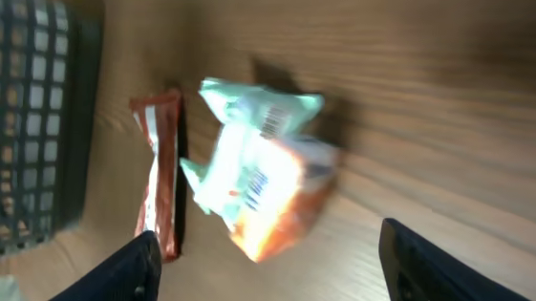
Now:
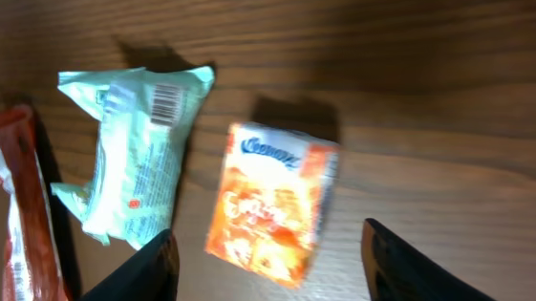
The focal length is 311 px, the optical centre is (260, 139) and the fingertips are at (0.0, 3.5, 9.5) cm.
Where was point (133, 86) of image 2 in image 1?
[251, 104]
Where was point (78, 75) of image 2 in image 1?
[215, 85]
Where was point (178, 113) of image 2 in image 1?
[279, 132]
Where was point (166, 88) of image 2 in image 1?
[276, 110]
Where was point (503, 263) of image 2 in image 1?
out of view
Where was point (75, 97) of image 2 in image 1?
[209, 102]
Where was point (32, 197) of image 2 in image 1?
[167, 161]
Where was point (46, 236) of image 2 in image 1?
[170, 192]
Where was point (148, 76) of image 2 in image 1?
[264, 97]
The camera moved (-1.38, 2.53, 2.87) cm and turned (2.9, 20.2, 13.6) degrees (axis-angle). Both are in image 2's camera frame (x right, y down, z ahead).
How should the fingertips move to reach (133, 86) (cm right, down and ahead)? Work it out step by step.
Match in image 1: (251, 104)
Lens distortion: small
Without the rotation = (251, 104) rotated by (-2.9, -20.2, -13.6) degrees = (130, 135)
Shift in y = 135 − 86 = 49 px
Pixels from centre = 135 − 139 = -4 px
Depth = (focal length × move down − pixels from centre × move ahead) ÷ shift = (311 × 2.53 − (-4) × 2.87) ÷ 49 = (786.83 − (-11.48)) ÷ 49 = 798.31 ÷ 49 = 16.3 cm
Right of the camera = (x − centre x) × depth ÷ focal length = (133 − 260) × 16.3 ÷ 311 = -6.7 cm
Down from the camera = (y − centre y) × depth ÷ focal length = (86 − 139) × 16.3 ÷ 311 = -2.8 cm
Offset = (right, down, depth) − fingertips = (-6.7, -2.8, 16.3) − (0.0, 3.5, 9.5) = (-6.7, -6.3, 6.8) cm
Is that point where the fingertips would close? no
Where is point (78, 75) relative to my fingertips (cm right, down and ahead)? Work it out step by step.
Match in image 1: (215, 85)
Lens distortion: small
Without the rotation = (215, 85) rotated by (-2.9, -20.2, -13.6) degrees = (82, 123)
Shift in y = 123 − 75 = 48 px
Pixels from centre = 123 − 139 = -16 px
Depth = (focal length × move down − pixels from centre × move ahead) ÷ shift = (311 × 2.53 − (-16) × 2.87) ÷ 48 = (786.83 − (-45.92)) ÷ 48 = 832.75 ÷ 48 = 17.3 cm
Right of the camera = (x − centre x) × depth ÷ focal length = (78 − 260) × 17.3 ÷ 311 = -10.1 cm
Down from the camera = (y − centre y) × depth ÷ focal length = (75 − 139) × 17.3 ÷ 311 = -3.6 cm
Offset = (right, down, depth) − fingertips = (-10.1, -3.6, 17.3) − (0.0, 3.5, 9.5) = (-10.1, -7.1, 7.8) cm
Is that point where the fingertips would close? no
